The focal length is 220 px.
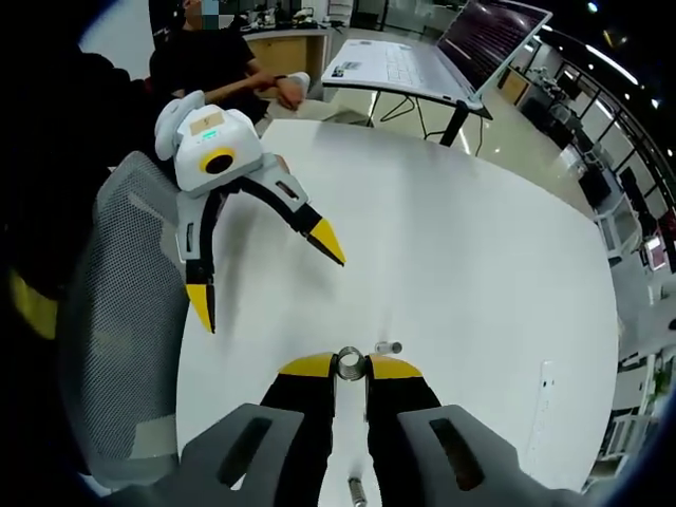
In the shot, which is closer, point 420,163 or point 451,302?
point 451,302

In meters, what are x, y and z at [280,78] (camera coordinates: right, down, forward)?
(-0.258, -0.696, 0.631)

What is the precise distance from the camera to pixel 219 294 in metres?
0.255

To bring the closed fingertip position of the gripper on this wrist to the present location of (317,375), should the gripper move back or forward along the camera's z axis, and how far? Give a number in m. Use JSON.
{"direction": "back", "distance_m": 0.041}

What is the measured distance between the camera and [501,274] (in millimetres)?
307

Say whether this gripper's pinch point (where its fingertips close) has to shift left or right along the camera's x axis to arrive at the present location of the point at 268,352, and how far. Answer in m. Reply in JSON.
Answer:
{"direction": "left", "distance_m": 0.096}

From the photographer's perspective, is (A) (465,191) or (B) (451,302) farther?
(A) (465,191)

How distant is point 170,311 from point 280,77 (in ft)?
2.885

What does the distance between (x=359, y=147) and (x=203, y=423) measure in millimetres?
508

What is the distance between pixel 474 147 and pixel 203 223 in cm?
222.2

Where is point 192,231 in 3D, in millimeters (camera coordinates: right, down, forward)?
(-140, -24, 167)

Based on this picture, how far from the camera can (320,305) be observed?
10.40 inches

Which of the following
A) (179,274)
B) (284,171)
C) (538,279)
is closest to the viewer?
(284,171)

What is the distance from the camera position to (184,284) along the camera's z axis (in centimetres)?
26.1

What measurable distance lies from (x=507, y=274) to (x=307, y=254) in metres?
0.325

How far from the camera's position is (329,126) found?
15.87 inches

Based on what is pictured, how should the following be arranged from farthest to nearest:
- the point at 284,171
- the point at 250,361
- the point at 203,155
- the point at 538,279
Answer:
the point at 538,279 > the point at 250,361 > the point at 284,171 > the point at 203,155

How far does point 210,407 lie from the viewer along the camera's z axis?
0.195m

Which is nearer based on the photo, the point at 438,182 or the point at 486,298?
the point at 486,298

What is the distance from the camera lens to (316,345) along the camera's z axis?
0.803 ft

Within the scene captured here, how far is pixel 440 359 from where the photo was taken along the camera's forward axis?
0.817 feet

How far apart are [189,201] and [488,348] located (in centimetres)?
40.4

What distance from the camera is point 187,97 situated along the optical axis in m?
0.103

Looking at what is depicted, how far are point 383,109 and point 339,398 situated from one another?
1981 millimetres

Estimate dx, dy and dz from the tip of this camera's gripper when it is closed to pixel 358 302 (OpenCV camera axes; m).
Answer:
(0.010, -0.008, 0.144)

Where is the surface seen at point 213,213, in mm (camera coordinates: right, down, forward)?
(-128, -43, 186)

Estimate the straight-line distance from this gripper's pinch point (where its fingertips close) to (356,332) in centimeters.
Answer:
13.3
